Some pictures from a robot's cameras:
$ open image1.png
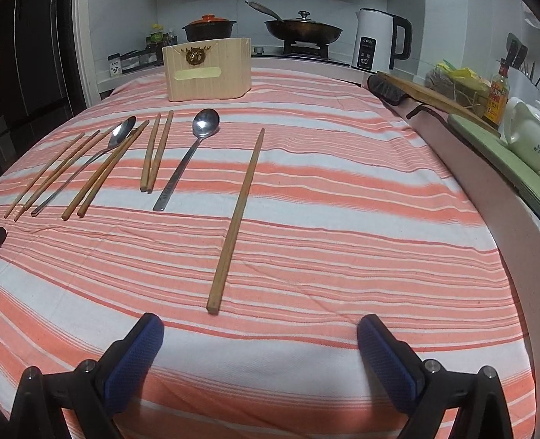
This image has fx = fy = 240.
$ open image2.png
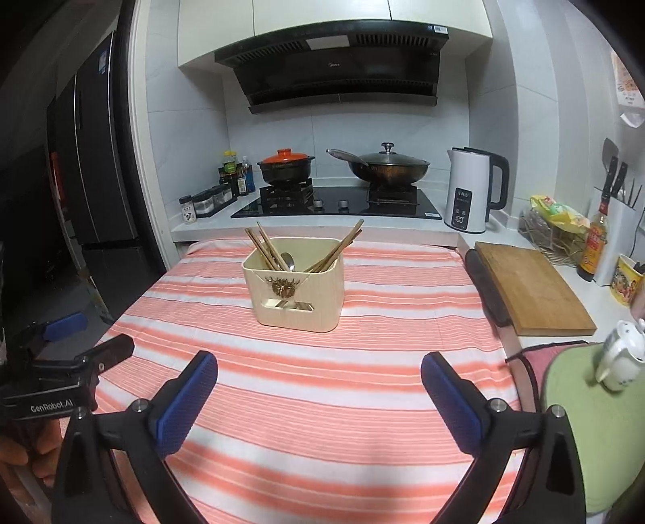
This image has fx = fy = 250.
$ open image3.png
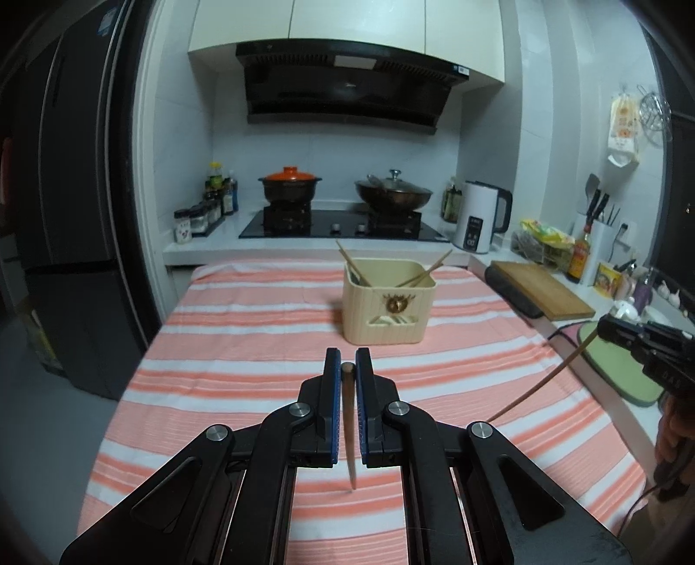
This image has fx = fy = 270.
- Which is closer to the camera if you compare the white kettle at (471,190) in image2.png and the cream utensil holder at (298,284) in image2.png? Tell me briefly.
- The cream utensil holder is nearer.
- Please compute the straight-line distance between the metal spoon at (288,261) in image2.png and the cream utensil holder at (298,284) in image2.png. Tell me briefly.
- Somewhere around 13.0 cm.
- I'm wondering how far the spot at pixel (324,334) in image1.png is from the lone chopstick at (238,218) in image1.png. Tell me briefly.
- roughly 9.5 cm
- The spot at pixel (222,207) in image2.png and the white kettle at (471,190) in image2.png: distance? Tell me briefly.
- Around 97.8 cm.
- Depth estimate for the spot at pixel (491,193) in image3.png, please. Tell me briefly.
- Around 76.4 cm.
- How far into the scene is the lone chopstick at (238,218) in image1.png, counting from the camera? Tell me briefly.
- Roughly 16.3 cm from the viewpoint.
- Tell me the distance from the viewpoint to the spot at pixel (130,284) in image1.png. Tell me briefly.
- Its depth is about 11.7 cm.
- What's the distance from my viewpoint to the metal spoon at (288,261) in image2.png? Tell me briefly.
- That's 50.5 cm.
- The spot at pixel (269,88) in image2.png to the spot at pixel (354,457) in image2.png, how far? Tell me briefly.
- They're about 126.8 cm apart.
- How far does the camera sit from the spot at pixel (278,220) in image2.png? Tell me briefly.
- Approximately 79.6 cm.
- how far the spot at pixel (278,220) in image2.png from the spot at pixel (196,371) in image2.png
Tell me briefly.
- 74.2 cm
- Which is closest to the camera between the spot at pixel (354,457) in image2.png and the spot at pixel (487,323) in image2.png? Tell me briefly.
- The nearer one is the spot at pixel (354,457) in image2.png.
